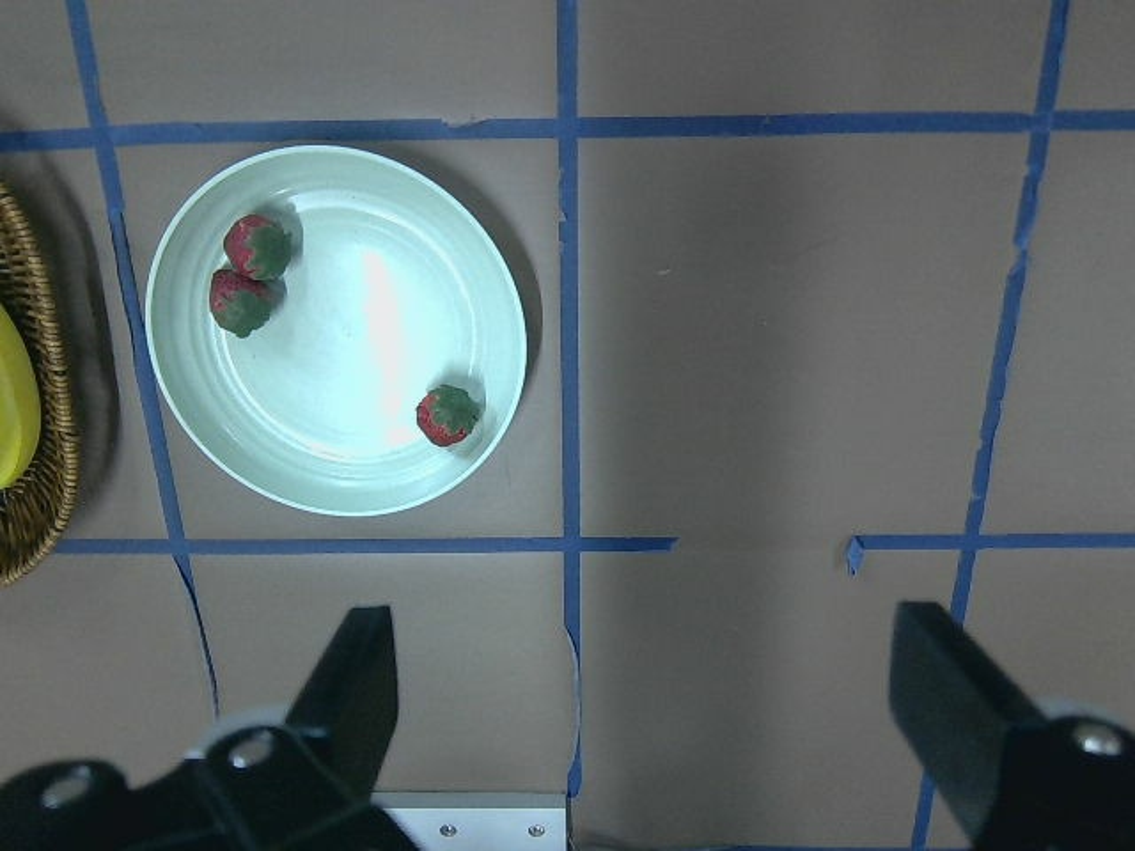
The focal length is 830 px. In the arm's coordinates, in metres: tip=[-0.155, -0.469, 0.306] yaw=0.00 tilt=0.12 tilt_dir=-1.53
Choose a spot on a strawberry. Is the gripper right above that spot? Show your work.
Strawberry: at (447, 412)
Spot straight below the gripper: (611, 314)
Gap right in the image ≈ -0.087 m
Gap up in the image ≈ -0.044 m
Image right, in the arm's axes = (cos(yaw), sin(yaw)) = (cos(0.00), sin(0.00)) = (1.000, 0.000)
Image up, in the arm's axes = (-sin(yaw), cos(yaw)) = (0.000, 1.000)
Move = gap right × image right + gap up × image up = -0.087 × (1.000, 0.000) + (-0.044) × (0.000, 1.000) = (-0.087, -0.044) m
Goal = tip + move = (-0.155, -0.469) + (-0.087, -0.044) = (-0.242, -0.513) m
Distance to move = √((-0.087)² + (-0.044)²) = 0.097 m
Lined up (within 0.02 m)? 0.097 ≥ 0.02, so no
